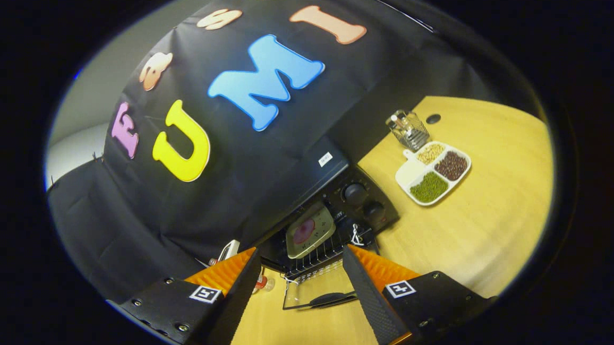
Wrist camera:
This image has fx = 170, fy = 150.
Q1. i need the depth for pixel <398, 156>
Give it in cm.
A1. Depth: 45.3 cm.

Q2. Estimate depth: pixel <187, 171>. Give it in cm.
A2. The depth is 58.3 cm.

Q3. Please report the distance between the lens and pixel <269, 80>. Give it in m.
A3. That's 0.433 m.

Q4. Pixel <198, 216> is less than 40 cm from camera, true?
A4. no

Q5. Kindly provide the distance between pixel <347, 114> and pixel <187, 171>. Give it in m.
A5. Around 0.660 m, point to point.

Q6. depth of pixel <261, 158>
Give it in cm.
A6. 56.6 cm.

